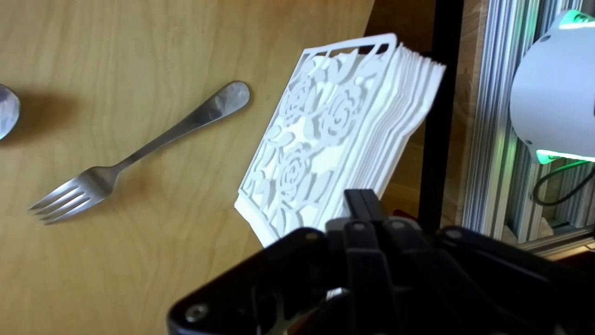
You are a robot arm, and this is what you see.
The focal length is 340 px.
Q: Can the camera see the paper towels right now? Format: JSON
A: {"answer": true}
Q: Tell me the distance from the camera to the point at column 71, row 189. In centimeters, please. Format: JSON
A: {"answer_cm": 27.6}
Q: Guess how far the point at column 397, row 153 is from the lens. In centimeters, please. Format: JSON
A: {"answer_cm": 19.6}
